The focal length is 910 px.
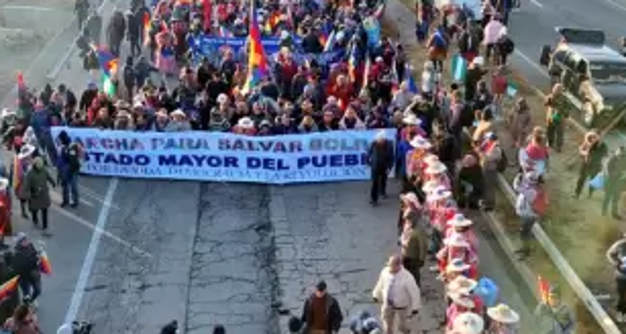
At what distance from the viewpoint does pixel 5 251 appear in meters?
11.5

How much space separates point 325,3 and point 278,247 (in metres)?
12.1

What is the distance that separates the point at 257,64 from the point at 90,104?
12.5 ft

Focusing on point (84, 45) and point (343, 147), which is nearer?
point (343, 147)

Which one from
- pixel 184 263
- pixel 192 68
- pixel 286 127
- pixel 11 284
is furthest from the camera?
pixel 192 68

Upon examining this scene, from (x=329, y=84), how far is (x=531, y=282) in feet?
23.6

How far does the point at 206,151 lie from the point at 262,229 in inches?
90.1

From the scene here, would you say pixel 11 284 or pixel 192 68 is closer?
pixel 11 284

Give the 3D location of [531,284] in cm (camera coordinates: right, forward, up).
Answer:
(308, 1328, -166)

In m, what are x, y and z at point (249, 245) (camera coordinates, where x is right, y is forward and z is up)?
(-1.01, 14.43, -1.24)

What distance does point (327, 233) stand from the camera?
14.9m

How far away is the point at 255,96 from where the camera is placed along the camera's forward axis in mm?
17828

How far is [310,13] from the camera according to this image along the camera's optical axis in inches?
952

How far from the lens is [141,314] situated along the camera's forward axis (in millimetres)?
12170

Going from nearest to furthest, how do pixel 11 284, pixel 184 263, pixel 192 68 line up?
pixel 11 284 → pixel 184 263 → pixel 192 68

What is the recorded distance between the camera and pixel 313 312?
34.0 feet

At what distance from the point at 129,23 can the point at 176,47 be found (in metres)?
1.63

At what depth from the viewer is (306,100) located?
56.7 ft

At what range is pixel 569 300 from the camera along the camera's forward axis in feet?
41.5

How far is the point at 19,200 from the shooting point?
1501 centimetres

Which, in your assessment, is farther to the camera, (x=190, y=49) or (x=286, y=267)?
(x=190, y=49)

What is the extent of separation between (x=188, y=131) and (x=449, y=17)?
10701 millimetres

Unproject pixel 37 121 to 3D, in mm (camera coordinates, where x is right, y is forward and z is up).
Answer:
(-4928, 15942, 816)
